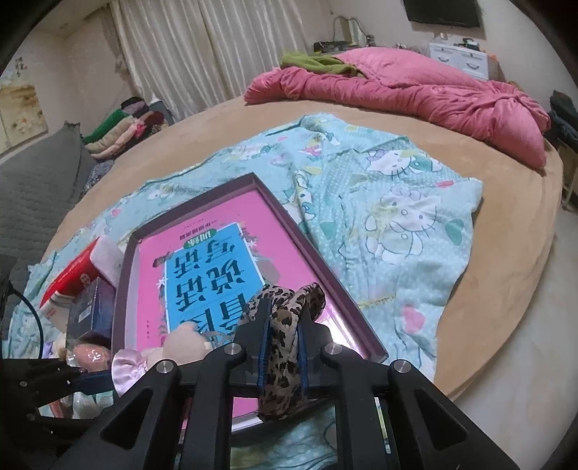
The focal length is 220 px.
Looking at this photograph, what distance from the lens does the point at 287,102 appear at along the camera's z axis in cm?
80.2

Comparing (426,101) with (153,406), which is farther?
(426,101)

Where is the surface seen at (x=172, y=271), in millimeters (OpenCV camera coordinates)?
(-141, 30, 255)

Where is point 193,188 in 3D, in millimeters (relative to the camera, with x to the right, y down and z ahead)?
(-184, -118, 412)

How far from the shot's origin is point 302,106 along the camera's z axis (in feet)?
2.278

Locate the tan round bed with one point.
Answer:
(506, 282)

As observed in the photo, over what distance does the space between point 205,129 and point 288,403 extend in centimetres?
99.5

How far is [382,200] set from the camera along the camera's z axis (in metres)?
0.244

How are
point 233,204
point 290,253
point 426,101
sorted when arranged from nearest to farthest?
point 290,253 < point 233,204 < point 426,101

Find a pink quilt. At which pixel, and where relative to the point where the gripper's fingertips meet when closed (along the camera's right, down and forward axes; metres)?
(415, 98), offset (0.332, -0.417, 0.272)

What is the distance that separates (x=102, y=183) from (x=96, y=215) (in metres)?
0.548

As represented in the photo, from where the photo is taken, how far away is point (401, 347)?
0.141m

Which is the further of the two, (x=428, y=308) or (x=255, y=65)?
(x=255, y=65)

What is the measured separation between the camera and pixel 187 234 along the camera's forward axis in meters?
0.298

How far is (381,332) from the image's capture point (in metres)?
0.157

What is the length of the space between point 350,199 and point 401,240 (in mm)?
87

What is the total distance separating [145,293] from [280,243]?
0.184m

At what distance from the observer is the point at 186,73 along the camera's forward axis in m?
1.823

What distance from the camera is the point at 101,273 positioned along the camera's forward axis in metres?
0.203
